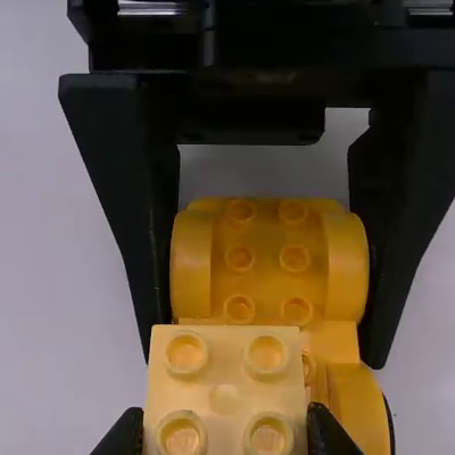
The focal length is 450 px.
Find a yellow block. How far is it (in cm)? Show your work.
Position in the image: (225, 447)
Edges: (145, 430), (305, 430)
Size in pixels = 305 − 145 = 160 px
Physical size ≈ 3.2 cm
Distance = focal length × physical size ÷ size in pixels = 450 × 3.2 ÷ 160 = 9.0 cm
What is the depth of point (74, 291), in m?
0.162
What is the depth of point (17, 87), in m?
0.207
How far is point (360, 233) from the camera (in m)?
0.128
